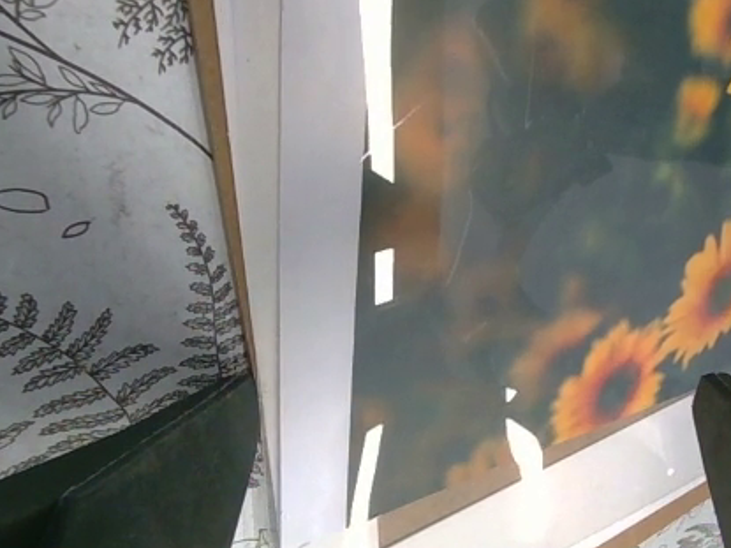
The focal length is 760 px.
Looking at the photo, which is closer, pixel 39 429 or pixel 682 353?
pixel 39 429

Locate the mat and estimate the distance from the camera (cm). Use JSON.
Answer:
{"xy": [321, 207], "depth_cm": 14.8}

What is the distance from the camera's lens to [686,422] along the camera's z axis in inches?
9.84

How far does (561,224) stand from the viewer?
0.181m

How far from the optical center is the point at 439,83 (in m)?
0.149

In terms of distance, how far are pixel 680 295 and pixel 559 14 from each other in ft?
0.338

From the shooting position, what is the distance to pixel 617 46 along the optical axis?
167 millimetres

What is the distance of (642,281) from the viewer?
20.6cm

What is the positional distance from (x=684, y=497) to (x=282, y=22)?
0.235 m

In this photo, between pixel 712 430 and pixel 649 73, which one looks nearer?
pixel 712 430

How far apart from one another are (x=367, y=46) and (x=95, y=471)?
8.3 centimetres

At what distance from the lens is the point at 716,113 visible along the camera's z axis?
0.192m

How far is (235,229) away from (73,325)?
31 millimetres

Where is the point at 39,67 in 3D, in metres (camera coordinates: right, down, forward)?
(-0.046, -0.030, 0.118)

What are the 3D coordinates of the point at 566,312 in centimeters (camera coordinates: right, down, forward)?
(5.3, 1.0, 19.5)

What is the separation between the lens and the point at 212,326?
0.486 ft

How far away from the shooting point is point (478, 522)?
21.3 cm

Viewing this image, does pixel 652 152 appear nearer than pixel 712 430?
No
